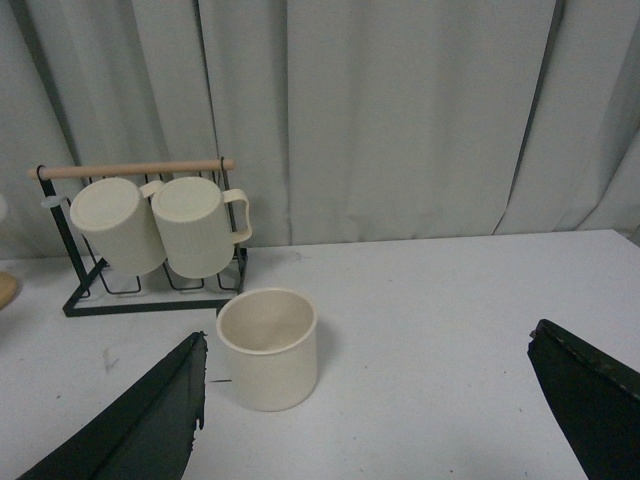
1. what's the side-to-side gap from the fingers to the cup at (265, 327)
left: 7 centimetres
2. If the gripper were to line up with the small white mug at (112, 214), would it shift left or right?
left
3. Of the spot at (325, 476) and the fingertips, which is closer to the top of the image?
the fingertips
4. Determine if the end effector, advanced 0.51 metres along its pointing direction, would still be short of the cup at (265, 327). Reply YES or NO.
NO
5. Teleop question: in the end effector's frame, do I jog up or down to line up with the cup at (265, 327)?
down
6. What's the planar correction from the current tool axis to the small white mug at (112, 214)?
left: 23 centimetres and down: 11 centimetres
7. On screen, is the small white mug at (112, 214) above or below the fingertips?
above
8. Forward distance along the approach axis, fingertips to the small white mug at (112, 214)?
~31 centimetres
